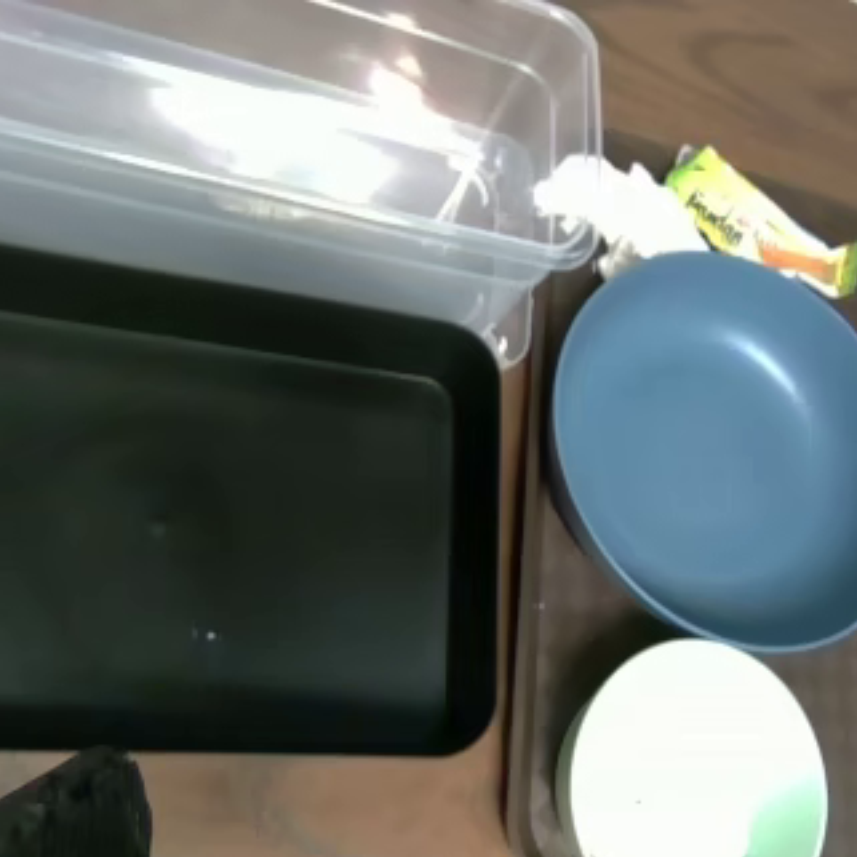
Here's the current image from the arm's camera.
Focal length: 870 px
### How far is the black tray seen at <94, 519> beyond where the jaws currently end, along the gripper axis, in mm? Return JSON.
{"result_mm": 235}

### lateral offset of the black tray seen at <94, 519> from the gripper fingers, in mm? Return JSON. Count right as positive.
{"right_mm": -169}

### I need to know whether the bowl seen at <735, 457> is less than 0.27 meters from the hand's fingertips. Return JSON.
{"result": false}

